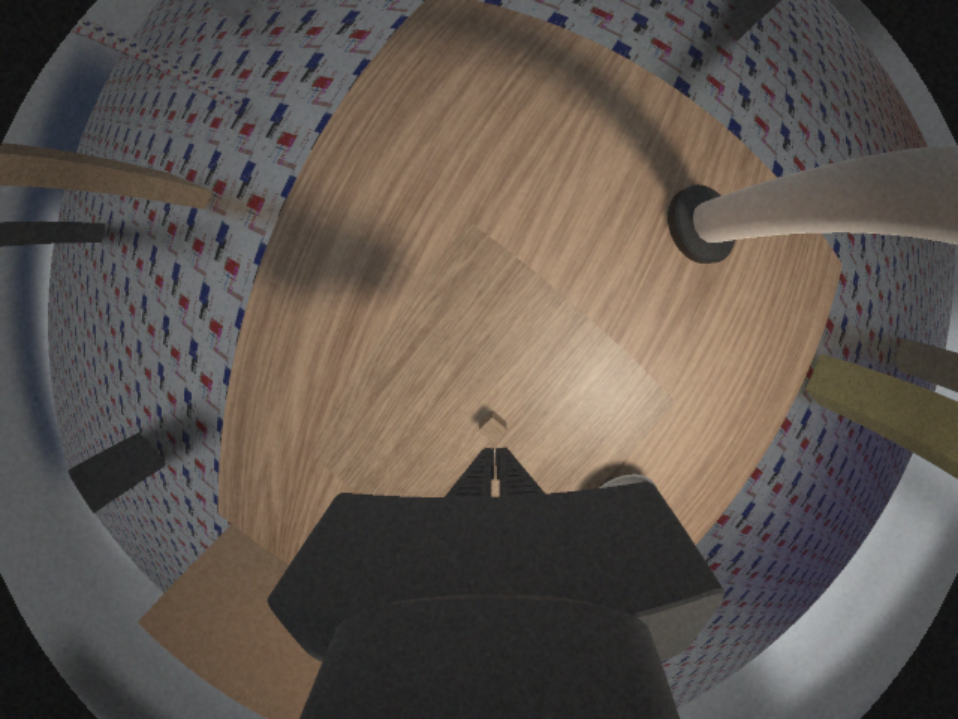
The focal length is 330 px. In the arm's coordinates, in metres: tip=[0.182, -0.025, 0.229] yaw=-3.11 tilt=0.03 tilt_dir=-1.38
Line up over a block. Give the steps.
Block: at (493, 426)
Going straight down, the gripper lands at: (496, 365)
Error right in the picture ≈ -0.006 m
Error up in the picture ≈ -0.060 m
Picture right, in the arm's axes = (cos(yaw), sin(yaw)) = (cos(-3.11), sin(-3.11)) = (-1.000, -0.032)
Picture up, in the arm's axes = (-sin(yaw), cos(yaw)) = (0.032, -1.000)
Move = error right × picture right + error up × picture up = -0.006 × (-1.000, -0.032) + (-0.060) × (0.032, -1.000) = (0.004, 0.060) m
Target = tip + move = (0.182, -0.025) + (0.004, 0.060) = (0.186, 0.035) m
Length of the move = √(0.004² + 0.060²) = 0.060 m
Already lined up (within 0.02 m)? 0.060 ≥ 0.02, so no
